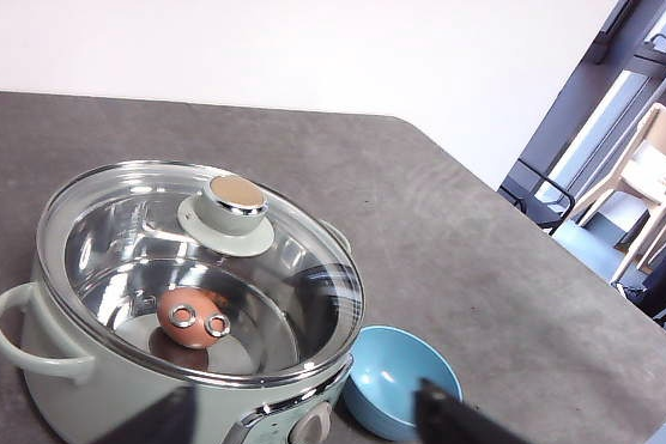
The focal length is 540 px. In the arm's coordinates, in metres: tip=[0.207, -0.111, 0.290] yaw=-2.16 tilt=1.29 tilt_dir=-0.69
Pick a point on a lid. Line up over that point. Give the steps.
Lid: at (129, 226)
Going straight down, the gripper lands: below the picture
Error right in the picture ≈ -0.093 m
Error up in the picture ≈ 0.296 m
Picture right, in the arm's axes = (cos(yaw), sin(yaw)) = (cos(-2.16), sin(-2.16)) = (-0.556, -0.831)
Picture up, in the arm's axes = (-sin(yaw), cos(yaw)) = (0.831, -0.556)
Move = error right * picture right + error up * picture up = -0.093 * (-0.556, -0.831) + 0.296 * (0.831, -0.556) = (0.298, -0.087) m
Target = tip + move = (0.207, -0.111) + (0.298, -0.087) = (0.505, -0.198) m
Distance to move = sqrt(0.298^2 + (-0.087)^2) = 0.310 m
Lined up before moving (within 0.02 m)? 0.310 >= 0.02, so no
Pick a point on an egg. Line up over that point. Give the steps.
Egg: at (193, 317)
Going straight down, the gripper lands: below the picture
Error right in the picture ≈ -0.026 m
Error up in the picture ≈ 0.237 m
Picture right, in the arm's axes = (cos(yaw), sin(yaw)) = (cos(-2.16), sin(-2.16)) = (-0.556, -0.831)
Picture up, in the arm's axes = (-sin(yaw), cos(yaw)) = (0.831, -0.556)
Move = error right * picture right + error up * picture up = -0.026 * (-0.556, -0.831) + 0.237 * (0.831, -0.556) = (0.211, -0.110) m
Target = tip + move = (0.207, -0.111) + (0.211, -0.110) = (0.418, -0.221) m
Distance to move = sqrt(0.211^2 + (-0.110)^2) = 0.238 m
Lined up before moving (within 0.02 m)? 0.238 >= 0.02, so no
